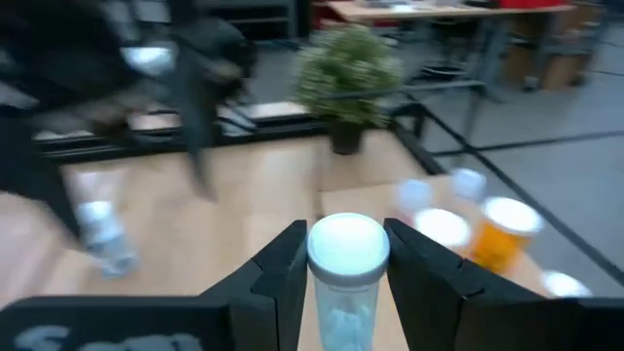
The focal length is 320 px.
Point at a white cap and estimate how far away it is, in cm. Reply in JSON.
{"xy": [347, 237], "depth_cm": 10.0}
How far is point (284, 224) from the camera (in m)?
0.440
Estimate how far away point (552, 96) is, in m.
2.811
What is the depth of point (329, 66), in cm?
45.6
